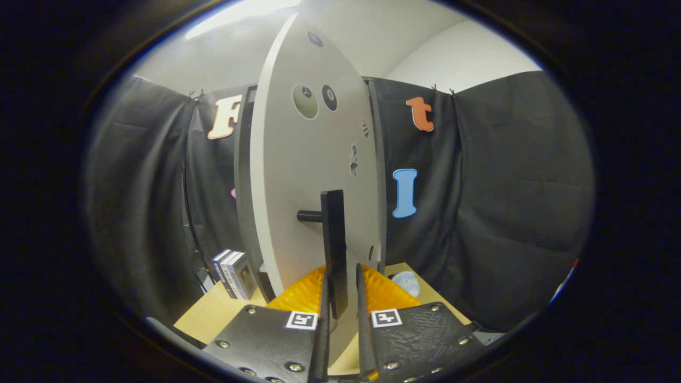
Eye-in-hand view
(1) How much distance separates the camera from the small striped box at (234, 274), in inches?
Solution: 21.8 inches
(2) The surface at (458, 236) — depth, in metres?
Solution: 1.011 metres
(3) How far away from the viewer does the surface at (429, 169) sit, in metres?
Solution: 0.934 metres
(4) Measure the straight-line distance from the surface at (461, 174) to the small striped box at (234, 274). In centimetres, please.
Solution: 143.1 centimetres
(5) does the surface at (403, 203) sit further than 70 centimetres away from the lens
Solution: Yes
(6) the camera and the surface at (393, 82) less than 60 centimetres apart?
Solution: No
